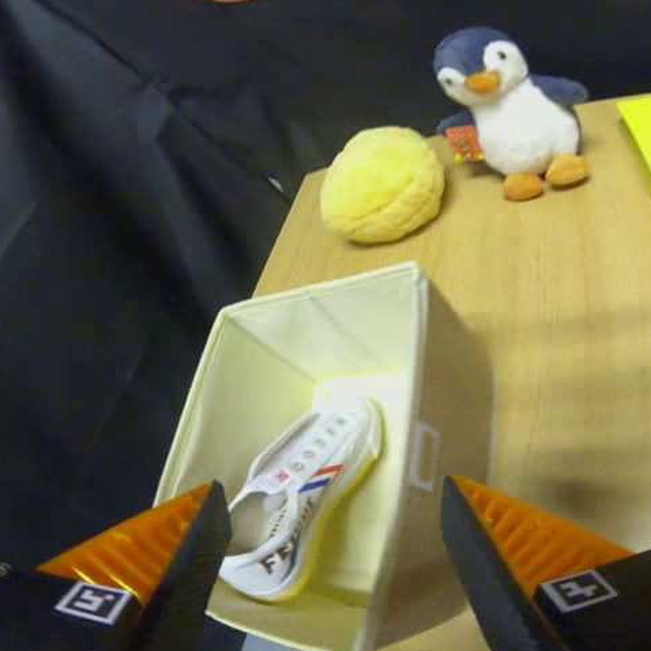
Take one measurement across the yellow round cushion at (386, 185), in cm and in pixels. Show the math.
Real size ~ 14.8 cm
Edges: (320, 185), (446, 185)
Apparent size = 446 - 320 = 126 px
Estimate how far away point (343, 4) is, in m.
0.572
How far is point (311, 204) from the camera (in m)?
0.746
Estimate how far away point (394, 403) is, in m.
0.392
